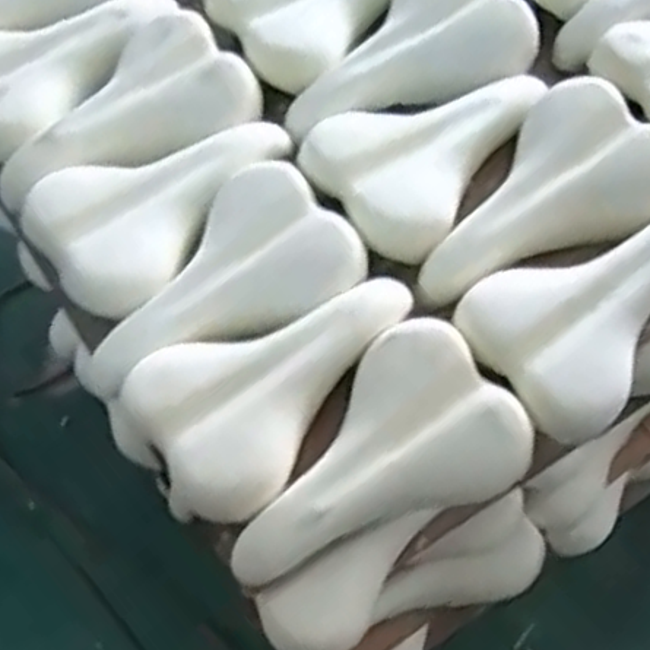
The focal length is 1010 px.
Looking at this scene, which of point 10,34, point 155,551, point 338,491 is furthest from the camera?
point 155,551

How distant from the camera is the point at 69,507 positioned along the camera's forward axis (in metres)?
1.504

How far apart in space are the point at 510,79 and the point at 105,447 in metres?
0.846

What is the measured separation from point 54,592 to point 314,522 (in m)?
0.808

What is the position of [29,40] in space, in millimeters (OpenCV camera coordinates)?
(-299, -288, 1046)

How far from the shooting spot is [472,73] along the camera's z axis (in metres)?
1.022

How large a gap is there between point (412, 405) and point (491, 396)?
65 mm

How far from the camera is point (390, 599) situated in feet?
3.216

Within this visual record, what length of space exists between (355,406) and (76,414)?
82.9 centimetres

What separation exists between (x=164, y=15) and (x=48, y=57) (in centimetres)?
12.3

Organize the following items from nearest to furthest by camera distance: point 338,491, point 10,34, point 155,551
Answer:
point 338,491 < point 10,34 < point 155,551

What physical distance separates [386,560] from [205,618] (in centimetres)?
62.6

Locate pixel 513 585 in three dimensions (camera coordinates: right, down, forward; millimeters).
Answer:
(197, 271, 1036)

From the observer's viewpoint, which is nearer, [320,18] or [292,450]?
[292,450]

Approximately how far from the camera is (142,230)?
919 mm

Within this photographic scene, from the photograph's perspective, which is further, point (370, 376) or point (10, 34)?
point (10, 34)

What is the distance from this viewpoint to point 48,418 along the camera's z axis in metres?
1.566

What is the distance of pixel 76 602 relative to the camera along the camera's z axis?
144.5 cm

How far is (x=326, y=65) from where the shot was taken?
103.1cm

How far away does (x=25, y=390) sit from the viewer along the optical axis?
1585 mm

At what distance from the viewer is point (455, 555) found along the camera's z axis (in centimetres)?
97.3

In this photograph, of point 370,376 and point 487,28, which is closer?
point 370,376

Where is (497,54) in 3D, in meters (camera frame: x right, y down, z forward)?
(0.171, -0.267, 1.022)
